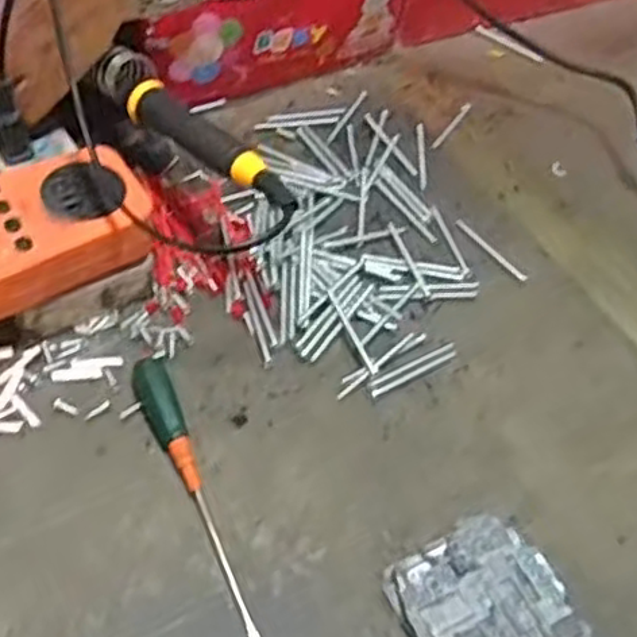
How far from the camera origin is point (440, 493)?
42.0 centimetres

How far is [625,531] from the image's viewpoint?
0.42m

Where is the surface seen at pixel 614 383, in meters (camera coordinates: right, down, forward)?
(0.160, 0.035, 0.483)

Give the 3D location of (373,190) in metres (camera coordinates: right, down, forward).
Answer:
(0.033, -0.081, 0.540)

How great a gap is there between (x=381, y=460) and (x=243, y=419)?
0.234 feet

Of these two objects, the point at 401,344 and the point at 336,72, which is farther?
the point at 336,72

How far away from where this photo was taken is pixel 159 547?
37.8 centimetres

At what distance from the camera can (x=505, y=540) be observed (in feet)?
1.34

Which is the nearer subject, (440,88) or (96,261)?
(96,261)

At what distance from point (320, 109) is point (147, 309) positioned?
8.43 inches

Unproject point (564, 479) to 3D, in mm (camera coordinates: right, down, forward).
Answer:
(121, 80, 438)

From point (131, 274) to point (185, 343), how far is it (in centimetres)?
4.7

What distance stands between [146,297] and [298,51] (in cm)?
22.0

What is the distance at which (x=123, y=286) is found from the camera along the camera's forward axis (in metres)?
0.44

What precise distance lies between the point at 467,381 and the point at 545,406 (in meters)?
0.04

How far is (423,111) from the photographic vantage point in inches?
23.98

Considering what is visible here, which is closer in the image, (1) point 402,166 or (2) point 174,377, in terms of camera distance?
(2) point 174,377

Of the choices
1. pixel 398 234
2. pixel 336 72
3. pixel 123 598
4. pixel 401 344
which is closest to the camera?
pixel 123 598

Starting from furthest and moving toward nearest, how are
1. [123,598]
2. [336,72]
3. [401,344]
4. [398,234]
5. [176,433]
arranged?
[336,72] > [398,234] > [401,344] > [176,433] > [123,598]

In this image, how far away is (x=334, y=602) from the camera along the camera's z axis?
1.242ft

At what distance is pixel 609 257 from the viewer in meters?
0.55

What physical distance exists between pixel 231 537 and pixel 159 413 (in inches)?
2.70

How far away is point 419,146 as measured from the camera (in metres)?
0.57
